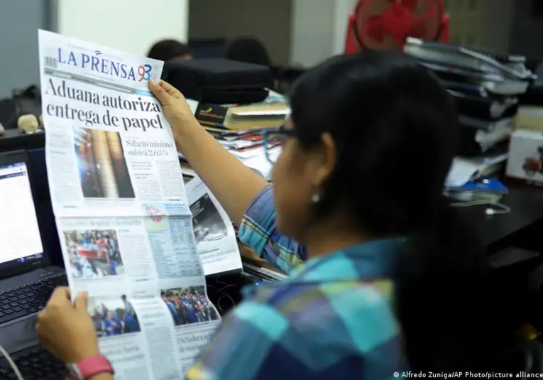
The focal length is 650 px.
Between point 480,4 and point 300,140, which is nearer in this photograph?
point 300,140

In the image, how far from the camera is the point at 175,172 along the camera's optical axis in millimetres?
1113

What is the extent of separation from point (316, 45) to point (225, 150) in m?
3.72

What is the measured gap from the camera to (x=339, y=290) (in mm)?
748

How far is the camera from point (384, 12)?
7.80 ft

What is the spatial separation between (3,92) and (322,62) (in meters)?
2.77

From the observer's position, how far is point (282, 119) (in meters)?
1.61

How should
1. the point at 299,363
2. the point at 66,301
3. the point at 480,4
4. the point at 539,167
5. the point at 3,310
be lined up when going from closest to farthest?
the point at 299,363, the point at 66,301, the point at 3,310, the point at 539,167, the point at 480,4

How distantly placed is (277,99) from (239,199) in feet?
1.75

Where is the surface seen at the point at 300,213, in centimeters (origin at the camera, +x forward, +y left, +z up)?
(84, -4, -3)

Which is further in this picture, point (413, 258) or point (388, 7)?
point (388, 7)

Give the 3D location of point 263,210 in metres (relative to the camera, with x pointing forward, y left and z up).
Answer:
(1.21, 0.01, -0.04)

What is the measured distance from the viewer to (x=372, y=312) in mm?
743

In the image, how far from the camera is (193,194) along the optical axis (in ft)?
4.46

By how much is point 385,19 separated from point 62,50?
5.26 feet

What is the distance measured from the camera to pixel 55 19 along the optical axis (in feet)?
10.4

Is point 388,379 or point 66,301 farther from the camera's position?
point 66,301

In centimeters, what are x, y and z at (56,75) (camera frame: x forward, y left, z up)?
(100, 33, 17)

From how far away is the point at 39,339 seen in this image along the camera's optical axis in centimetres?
91

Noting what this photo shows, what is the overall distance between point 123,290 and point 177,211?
0.18 m

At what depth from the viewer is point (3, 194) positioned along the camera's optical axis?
1217mm

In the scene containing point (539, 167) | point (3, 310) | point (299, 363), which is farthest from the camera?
point (539, 167)

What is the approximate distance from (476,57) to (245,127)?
960mm
